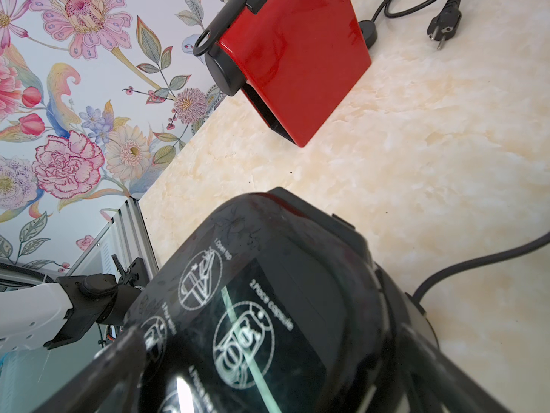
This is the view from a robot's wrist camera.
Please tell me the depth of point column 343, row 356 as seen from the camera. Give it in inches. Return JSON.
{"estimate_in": 2.8}

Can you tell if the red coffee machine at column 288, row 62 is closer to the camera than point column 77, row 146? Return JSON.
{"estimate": true}

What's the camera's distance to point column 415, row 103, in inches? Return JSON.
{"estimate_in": 13.9}

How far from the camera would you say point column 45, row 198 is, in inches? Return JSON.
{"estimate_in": 23.2}

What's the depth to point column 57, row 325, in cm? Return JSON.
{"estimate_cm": 34.0}

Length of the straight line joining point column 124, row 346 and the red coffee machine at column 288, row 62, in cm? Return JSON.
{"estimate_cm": 35.6}

